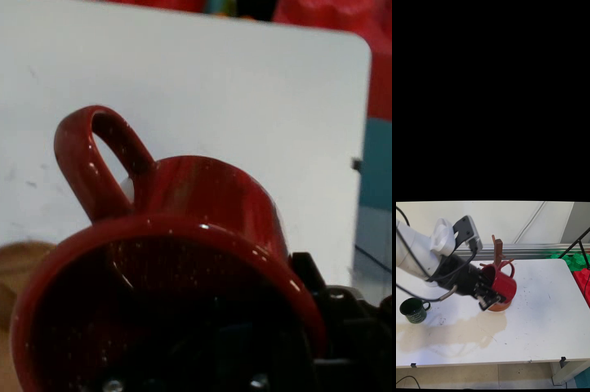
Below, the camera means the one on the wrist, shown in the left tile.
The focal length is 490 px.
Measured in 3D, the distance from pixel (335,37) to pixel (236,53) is 12.8cm.
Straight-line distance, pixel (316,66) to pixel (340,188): 17.2cm.
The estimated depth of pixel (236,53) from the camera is 62.0cm.
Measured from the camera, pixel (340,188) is 52.5cm away.
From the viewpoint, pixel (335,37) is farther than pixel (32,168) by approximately 8.4cm.
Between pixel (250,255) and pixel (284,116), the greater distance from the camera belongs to pixel (284,116).
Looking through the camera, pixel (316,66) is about 60.7cm away.
